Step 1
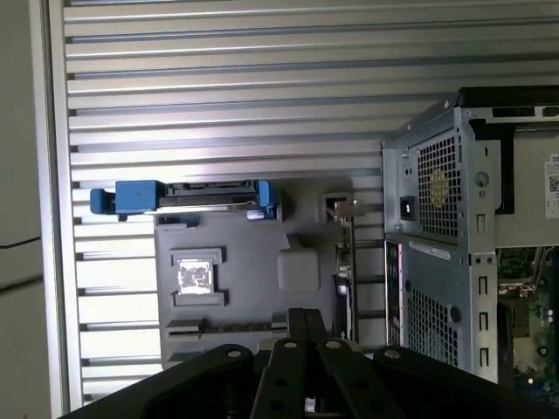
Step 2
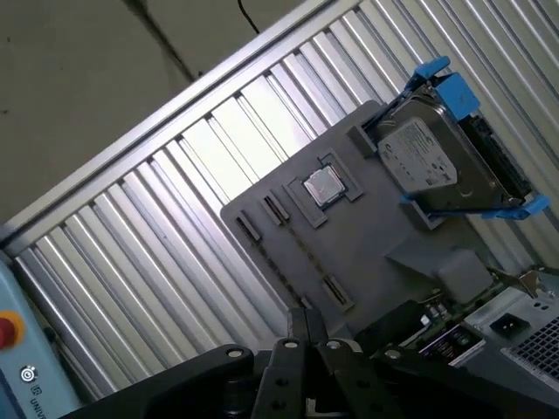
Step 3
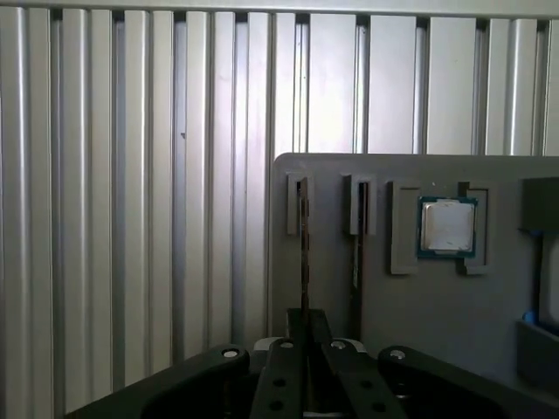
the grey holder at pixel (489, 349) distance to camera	0.225 m
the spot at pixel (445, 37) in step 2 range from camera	0.371 m
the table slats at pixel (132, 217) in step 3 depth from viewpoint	0.226 m
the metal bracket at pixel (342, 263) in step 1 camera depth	0.306 m
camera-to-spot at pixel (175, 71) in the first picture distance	0.377 m
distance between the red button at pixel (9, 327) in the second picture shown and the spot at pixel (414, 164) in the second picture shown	0.406 m
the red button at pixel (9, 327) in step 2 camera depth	0.327 m
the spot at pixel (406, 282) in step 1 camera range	0.314 m
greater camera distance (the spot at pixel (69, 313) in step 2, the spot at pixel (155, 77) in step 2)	the spot at pixel (155, 77) in step 2
